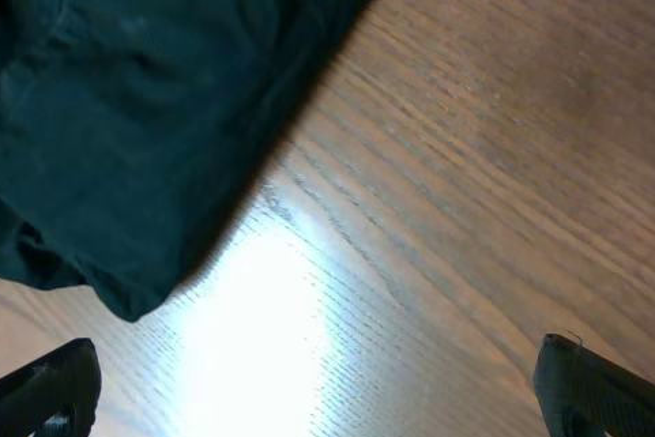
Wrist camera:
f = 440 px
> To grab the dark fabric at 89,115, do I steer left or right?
Left.
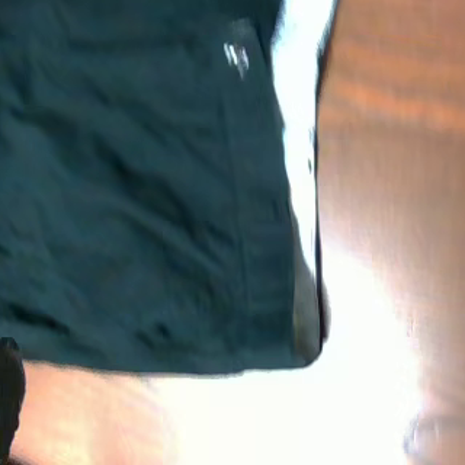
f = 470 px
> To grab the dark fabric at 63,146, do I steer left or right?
Left.
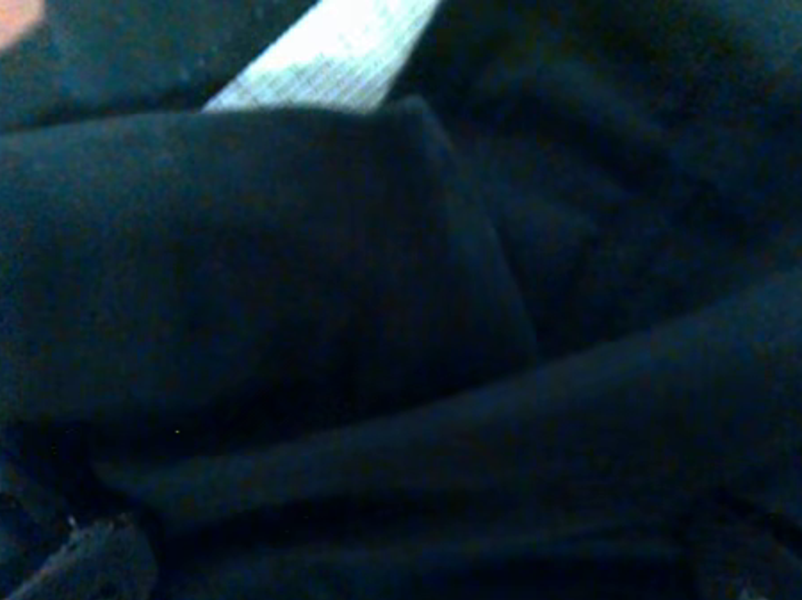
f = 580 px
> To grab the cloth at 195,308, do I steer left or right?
Left.
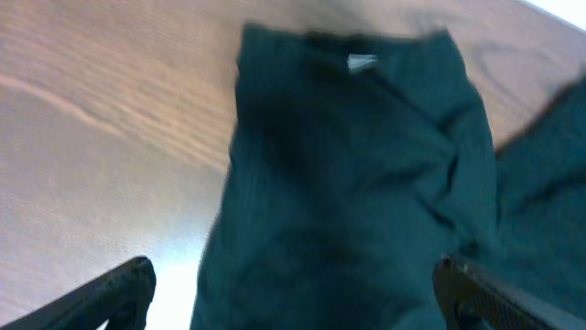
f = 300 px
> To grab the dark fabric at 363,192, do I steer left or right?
Right.
